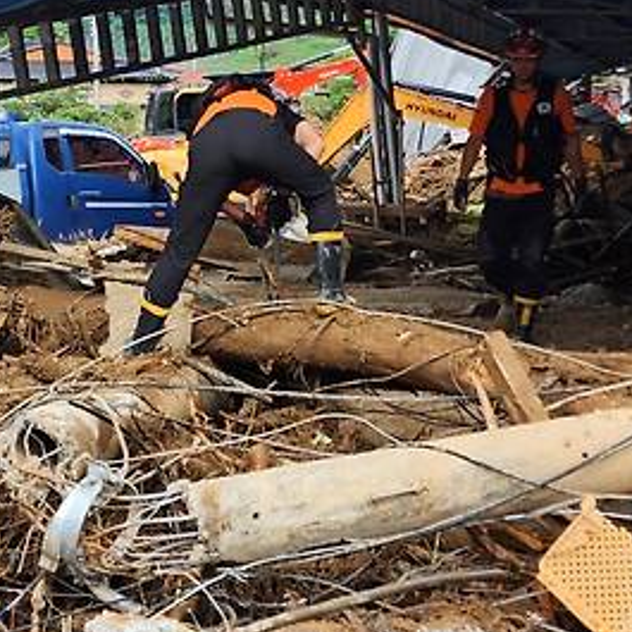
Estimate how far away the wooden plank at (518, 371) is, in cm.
383.8
